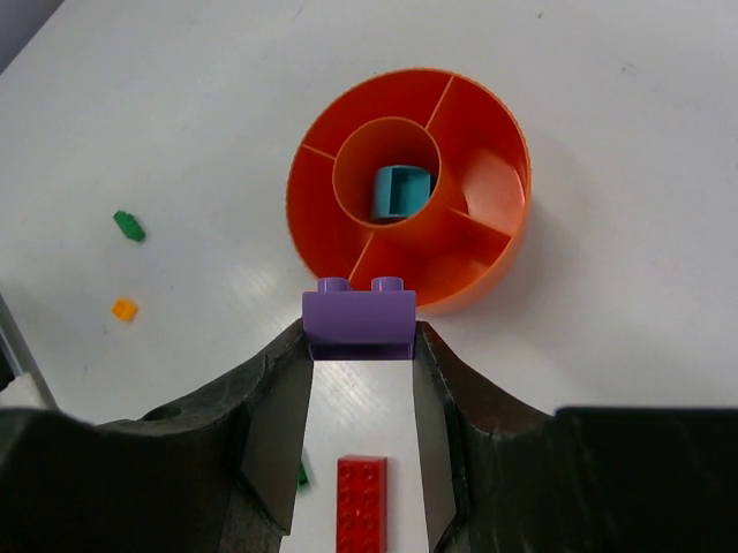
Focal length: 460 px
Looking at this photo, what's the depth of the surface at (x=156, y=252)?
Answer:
17.0 inches
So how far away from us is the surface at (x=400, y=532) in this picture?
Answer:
12.4 inches
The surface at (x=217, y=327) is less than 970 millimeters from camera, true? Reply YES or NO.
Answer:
YES
